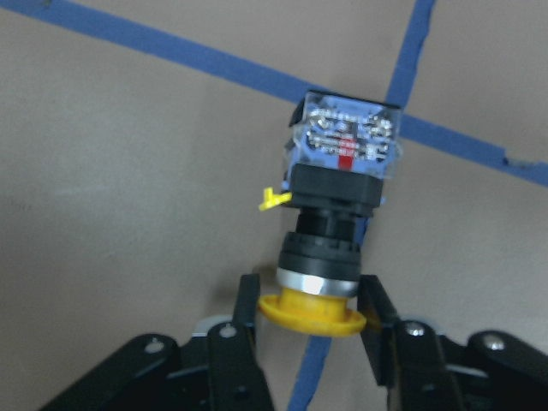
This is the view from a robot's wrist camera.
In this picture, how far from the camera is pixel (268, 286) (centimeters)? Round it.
16 cm.

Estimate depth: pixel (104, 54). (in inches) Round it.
6 in.

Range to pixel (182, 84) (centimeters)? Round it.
15 cm.

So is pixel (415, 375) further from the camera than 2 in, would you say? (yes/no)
Yes.

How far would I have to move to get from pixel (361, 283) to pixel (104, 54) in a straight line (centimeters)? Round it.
13 cm.

